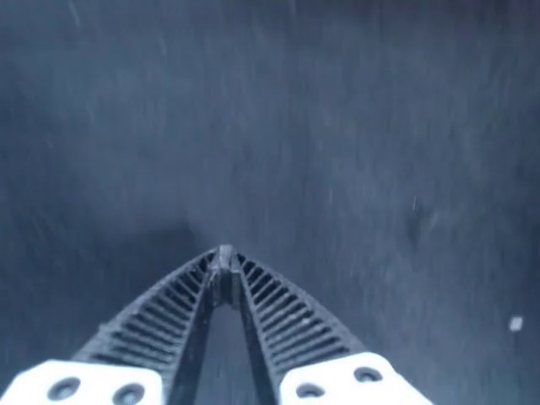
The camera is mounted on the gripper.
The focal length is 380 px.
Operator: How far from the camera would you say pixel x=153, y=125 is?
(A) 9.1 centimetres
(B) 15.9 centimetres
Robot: (B)
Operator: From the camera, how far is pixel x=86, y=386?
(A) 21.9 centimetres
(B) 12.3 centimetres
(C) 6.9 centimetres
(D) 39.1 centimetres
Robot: (C)
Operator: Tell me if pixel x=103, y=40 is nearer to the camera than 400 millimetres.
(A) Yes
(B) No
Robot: (A)
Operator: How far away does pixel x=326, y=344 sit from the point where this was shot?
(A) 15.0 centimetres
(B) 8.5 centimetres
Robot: (B)
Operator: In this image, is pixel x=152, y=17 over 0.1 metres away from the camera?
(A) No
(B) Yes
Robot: (B)
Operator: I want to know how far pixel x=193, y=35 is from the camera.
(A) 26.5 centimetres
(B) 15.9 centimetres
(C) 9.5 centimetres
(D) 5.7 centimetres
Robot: (B)
